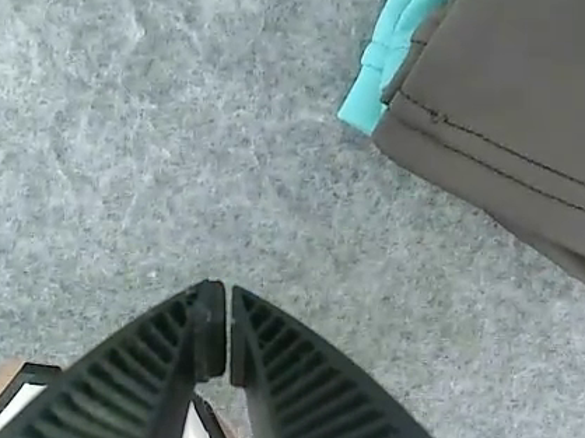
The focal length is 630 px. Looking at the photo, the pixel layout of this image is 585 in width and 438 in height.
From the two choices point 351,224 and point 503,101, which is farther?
point 351,224

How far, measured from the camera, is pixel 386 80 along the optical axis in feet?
0.64

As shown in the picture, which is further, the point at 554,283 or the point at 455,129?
the point at 554,283

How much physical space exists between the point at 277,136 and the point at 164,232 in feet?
0.18

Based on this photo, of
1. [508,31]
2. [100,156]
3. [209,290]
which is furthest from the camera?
[100,156]

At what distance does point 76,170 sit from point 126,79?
37 millimetres

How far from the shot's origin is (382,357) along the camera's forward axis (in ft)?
0.84

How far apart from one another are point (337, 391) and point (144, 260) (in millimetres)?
145

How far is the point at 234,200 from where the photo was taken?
0.23 metres

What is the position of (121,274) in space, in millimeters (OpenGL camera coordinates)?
(-64, -21, -233)

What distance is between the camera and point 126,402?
0.10 m

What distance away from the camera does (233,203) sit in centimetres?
22.7

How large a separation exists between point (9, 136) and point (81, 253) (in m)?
0.05

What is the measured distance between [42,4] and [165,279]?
0.10 metres

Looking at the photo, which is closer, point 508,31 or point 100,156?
point 508,31

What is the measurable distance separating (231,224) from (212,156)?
0.03 m

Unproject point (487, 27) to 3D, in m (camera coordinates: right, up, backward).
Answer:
(0.053, 0.052, -0.171)

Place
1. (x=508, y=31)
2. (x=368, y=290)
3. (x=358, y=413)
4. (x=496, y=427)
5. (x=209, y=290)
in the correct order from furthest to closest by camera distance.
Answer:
1. (x=496, y=427)
2. (x=368, y=290)
3. (x=508, y=31)
4. (x=209, y=290)
5. (x=358, y=413)

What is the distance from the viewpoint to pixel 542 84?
0.18 metres

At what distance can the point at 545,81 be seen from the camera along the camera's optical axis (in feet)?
0.58

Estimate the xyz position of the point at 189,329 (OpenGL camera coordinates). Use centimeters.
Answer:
(-1.9, -2.1, -11.9)

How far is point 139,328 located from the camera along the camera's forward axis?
11.4 cm

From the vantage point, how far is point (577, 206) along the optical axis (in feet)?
0.60
